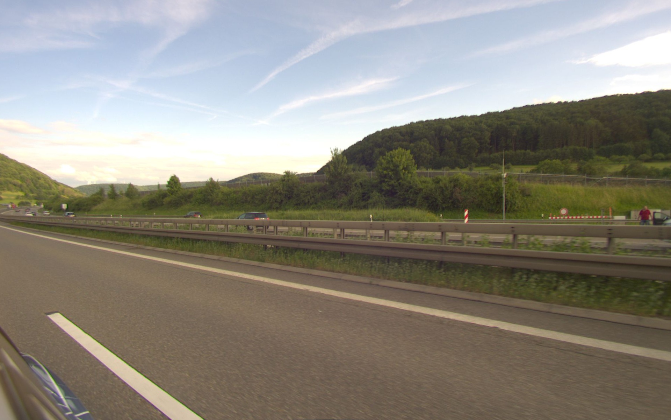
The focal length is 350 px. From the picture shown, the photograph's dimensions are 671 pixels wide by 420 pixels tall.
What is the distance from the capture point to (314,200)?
197 ft

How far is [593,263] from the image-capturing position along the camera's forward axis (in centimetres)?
516

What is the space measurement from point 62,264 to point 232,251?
198 inches

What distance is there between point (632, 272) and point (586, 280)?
0.61 metres

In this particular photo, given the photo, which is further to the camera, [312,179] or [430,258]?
[312,179]

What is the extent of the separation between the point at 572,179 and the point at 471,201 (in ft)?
54.1

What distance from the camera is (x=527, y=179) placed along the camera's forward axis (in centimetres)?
5078

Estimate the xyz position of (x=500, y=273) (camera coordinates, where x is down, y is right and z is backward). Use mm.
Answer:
(1137, 3100, -6327)

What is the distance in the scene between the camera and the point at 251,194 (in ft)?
231

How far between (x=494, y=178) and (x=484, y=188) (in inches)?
158

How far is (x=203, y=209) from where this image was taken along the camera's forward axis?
79.2 m

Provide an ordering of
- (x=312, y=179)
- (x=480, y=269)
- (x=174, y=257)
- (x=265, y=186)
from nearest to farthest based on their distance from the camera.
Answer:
1. (x=480, y=269)
2. (x=174, y=257)
3. (x=312, y=179)
4. (x=265, y=186)

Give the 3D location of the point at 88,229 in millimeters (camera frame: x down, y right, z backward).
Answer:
(1301, -15348, -22131)

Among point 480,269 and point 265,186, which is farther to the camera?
point 265,186

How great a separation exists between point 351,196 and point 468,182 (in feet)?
55.8

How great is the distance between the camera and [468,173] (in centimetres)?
5278

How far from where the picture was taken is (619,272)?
5.04 meters

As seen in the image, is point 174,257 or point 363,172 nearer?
point 174,257

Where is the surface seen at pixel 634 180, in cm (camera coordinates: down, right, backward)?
(-379, 4205, -4819)

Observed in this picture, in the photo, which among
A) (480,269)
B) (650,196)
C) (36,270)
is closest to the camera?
(480,269)

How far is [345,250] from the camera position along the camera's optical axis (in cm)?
822

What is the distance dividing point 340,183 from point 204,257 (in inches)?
1862

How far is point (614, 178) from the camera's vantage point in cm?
4757
